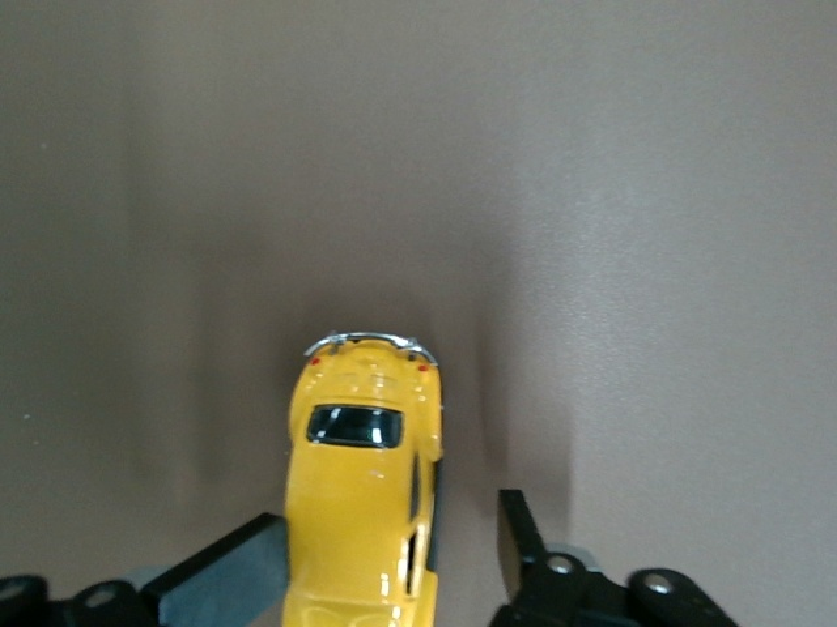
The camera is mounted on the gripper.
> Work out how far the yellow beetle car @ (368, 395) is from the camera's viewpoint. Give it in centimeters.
roughly 13.5 cm
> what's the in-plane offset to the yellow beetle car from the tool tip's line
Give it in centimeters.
left: 0.4 cm and up: 4.4 cm
